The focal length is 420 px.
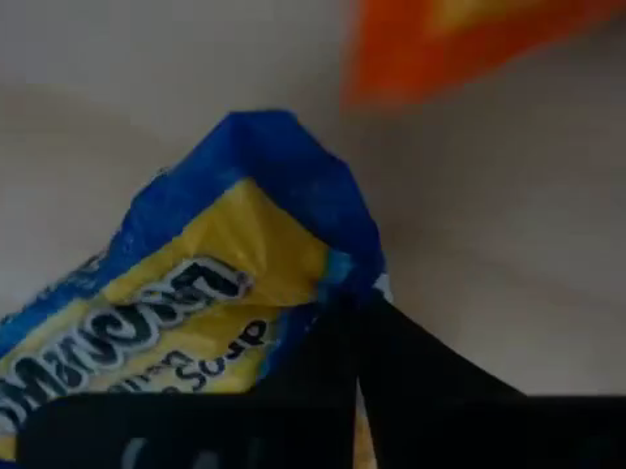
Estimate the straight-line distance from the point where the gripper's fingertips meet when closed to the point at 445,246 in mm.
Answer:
30

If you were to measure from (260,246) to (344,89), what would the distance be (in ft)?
0.141

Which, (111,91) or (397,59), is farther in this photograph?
(111,91)

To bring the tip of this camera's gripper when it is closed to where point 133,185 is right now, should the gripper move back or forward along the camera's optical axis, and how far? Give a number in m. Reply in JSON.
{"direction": "forward", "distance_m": 0.023}

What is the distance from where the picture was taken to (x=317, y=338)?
7.6cm

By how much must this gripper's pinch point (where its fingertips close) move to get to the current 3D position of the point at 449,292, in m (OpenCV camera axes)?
(0.027, -0.003, 0.013)

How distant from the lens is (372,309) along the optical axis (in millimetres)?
90

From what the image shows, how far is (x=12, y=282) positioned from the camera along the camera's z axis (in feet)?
0.582

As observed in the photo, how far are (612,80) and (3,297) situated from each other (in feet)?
0.750

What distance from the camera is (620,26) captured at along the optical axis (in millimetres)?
80

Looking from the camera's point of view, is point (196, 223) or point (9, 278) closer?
point (196, 223)

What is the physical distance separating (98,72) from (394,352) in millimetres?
105

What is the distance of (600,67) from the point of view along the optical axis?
0.083m

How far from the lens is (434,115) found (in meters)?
0.097

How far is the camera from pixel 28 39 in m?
0.115

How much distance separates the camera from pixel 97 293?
9.3 centimetres

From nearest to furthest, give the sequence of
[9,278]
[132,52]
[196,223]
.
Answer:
[196,223] → [132,52] → [9,278]

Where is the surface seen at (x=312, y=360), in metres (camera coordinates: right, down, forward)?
(0.000, 0.020, 0.067)

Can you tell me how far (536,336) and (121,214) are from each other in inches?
5.31

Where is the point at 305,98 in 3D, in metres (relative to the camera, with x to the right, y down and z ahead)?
(-0.002, -0.033, 0.103)

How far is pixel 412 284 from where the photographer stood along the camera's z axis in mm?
124

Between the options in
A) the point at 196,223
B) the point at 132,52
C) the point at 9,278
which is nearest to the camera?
the point at 196,223

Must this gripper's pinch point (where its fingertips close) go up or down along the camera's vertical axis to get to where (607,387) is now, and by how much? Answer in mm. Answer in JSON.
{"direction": "down", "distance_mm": 26}

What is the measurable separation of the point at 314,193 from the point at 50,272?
0.131 metres

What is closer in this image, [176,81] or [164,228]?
[164,228]

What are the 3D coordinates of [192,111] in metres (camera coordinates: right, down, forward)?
(-0.032, -0.033, 0.113)

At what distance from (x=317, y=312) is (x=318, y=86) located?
0.053 metres
